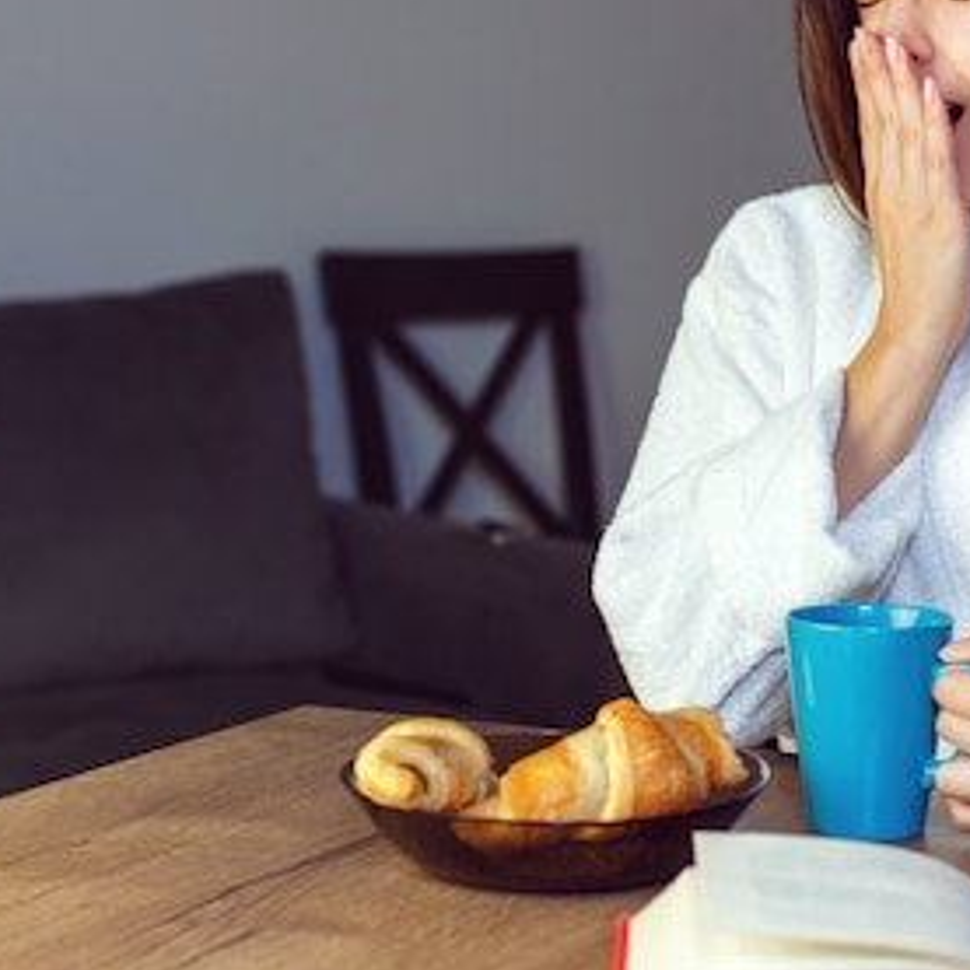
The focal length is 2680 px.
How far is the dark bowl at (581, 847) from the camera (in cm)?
115.7
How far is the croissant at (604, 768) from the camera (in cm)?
116.9
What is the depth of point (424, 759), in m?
1.176
